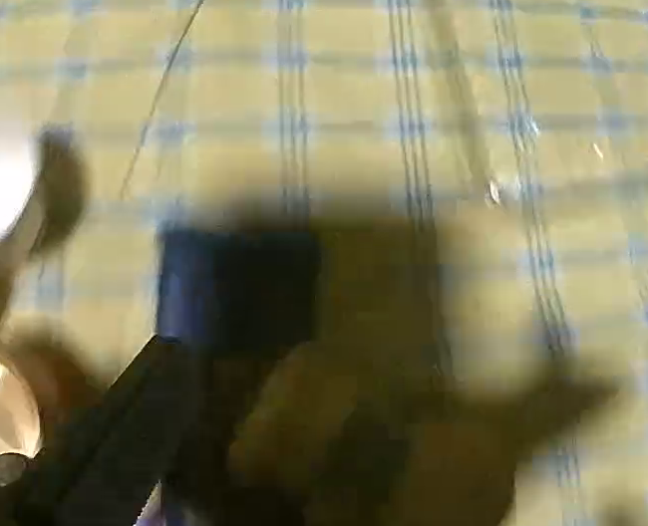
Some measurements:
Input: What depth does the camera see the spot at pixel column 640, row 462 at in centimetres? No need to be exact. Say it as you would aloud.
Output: Twenty-two centimetres
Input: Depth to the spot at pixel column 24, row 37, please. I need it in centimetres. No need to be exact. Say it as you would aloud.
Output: Twenty-two centimetres
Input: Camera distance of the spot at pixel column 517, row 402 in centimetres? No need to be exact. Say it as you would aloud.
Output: Twenty-two centimetres
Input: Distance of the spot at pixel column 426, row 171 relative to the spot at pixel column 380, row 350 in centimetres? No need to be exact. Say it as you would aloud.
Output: Seven centimetres
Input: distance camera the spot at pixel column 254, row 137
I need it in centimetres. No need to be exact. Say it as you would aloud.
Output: Twenty-three centimetres
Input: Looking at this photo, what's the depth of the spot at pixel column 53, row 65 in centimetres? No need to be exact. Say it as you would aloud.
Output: Twenty-two centimetres
